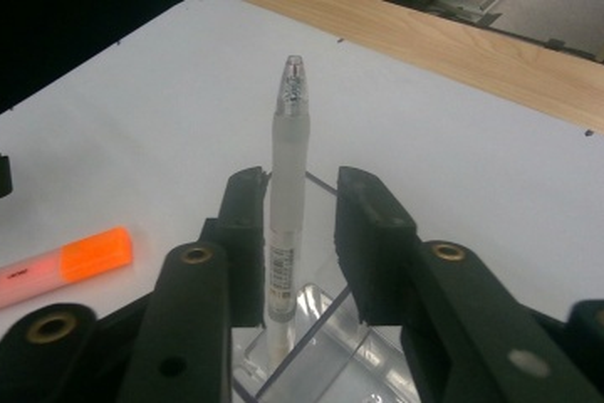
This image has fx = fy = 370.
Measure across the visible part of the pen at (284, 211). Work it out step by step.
Real size ≈ 1.1 cm
Opposite edges: (271, 211), (303, 212)
Size in pixels = sqrt((303 - 271)^2 + (212 - 211)^2) = 32 px
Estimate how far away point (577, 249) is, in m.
0.194
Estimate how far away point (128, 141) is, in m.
0.297
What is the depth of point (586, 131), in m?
0.235
